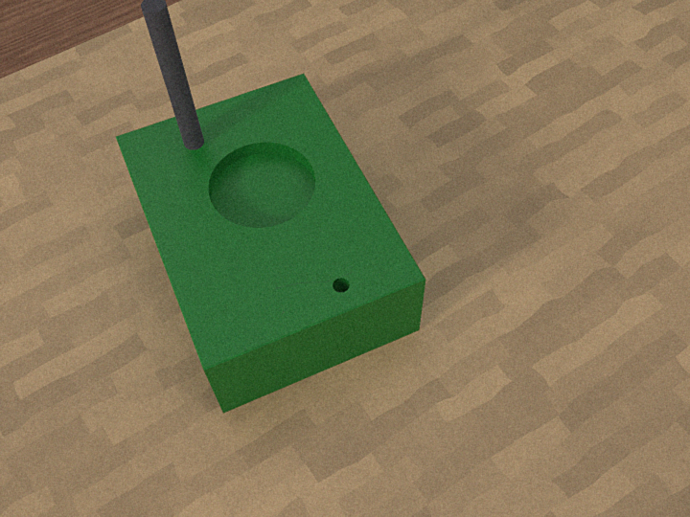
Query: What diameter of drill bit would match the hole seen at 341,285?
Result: 6 mm
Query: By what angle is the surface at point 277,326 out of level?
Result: 0 deg
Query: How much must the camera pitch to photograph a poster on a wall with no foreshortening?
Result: 58 deg
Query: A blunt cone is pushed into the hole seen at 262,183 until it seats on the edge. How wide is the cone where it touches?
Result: 39 mm
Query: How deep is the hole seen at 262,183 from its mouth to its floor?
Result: 6 mm
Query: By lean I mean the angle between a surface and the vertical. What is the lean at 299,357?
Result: 0 deg
